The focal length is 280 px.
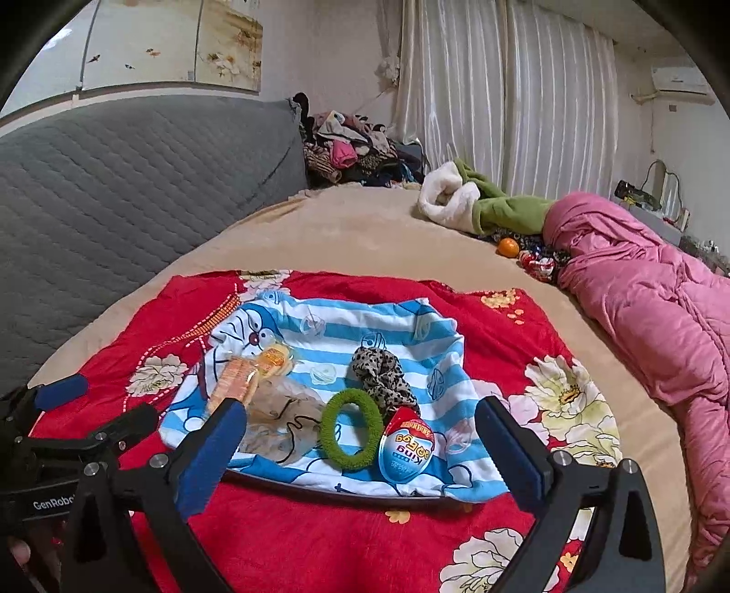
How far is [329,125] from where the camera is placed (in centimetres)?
157.6

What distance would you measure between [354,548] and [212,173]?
1124 millimetres

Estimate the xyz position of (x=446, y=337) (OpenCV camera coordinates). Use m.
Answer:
(0.103, 0.022, 0.332)

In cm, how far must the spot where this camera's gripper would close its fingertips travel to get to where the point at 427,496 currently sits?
14.2

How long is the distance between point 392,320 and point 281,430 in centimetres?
20.2

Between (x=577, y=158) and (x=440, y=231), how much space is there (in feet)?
7.532

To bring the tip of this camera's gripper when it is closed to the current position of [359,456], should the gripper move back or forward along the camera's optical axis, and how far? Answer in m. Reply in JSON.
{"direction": "forward", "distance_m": 0.112}

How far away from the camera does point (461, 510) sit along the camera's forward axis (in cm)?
20.3

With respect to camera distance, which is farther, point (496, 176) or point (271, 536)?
point (496, 176)

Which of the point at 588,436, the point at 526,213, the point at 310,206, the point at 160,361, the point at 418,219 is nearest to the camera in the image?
the point at 588,436

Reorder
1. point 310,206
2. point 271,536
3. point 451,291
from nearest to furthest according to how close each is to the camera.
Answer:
point 271,536 < point 451,291 < point 310,206

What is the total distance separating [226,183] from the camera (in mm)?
909

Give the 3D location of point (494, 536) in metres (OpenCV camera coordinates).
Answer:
(0.118, 0.195, 0.173)

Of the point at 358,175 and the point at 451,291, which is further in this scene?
the point at 358,175

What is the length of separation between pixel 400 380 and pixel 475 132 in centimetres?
240.6

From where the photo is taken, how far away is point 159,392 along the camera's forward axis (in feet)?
0.964

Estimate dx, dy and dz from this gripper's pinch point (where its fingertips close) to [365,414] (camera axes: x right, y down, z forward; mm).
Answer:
(1, 59, 140)

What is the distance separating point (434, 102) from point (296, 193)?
1529 mm

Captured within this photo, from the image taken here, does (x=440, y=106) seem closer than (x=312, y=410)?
No

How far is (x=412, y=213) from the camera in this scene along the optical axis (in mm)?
1019

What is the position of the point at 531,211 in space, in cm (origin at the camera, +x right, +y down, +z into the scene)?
(49.2, -31.2, 66.6)

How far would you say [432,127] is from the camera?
1.933 metres

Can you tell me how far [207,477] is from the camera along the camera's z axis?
0.072m

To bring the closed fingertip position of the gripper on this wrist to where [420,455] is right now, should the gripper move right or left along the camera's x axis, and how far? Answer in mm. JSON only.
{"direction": "right", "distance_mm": 49}

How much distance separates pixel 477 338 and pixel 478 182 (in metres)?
0.814

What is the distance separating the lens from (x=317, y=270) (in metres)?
0.592

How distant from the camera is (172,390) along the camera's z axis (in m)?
0.302
